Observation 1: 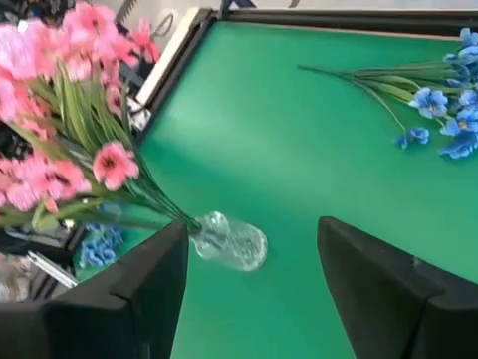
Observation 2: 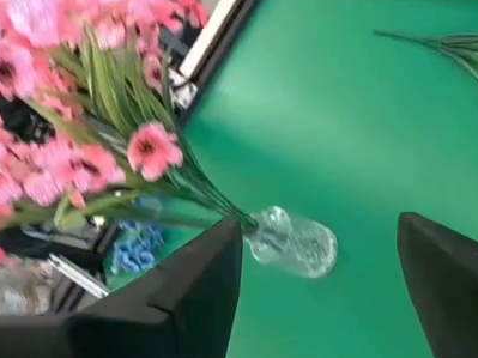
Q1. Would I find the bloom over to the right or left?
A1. left

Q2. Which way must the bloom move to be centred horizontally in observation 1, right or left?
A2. right

